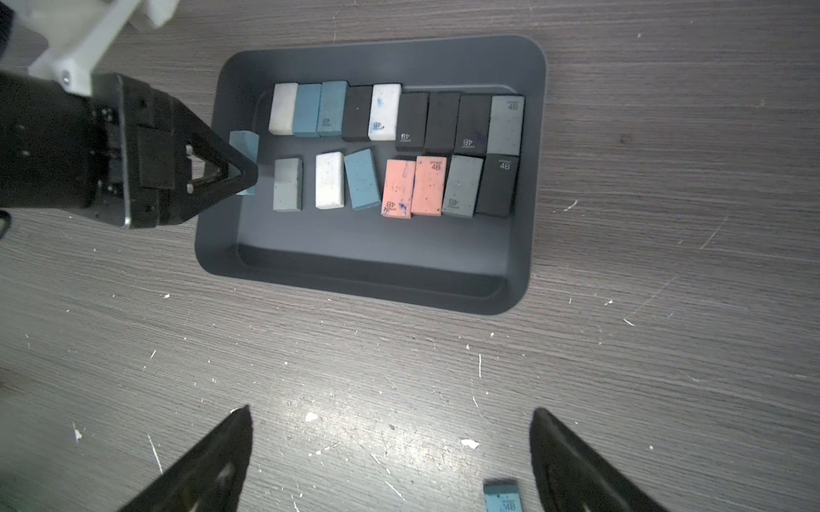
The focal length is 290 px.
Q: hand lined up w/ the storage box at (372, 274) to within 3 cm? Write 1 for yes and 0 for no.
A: 0
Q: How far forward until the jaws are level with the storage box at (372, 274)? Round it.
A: Still 16 cm.
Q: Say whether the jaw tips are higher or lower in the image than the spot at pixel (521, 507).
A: In the image, the jaw tips appear higher than the spot at pixel (521, 507).
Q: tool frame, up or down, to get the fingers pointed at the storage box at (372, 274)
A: Go down.
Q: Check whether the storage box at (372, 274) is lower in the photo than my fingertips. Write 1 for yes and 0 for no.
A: 0.
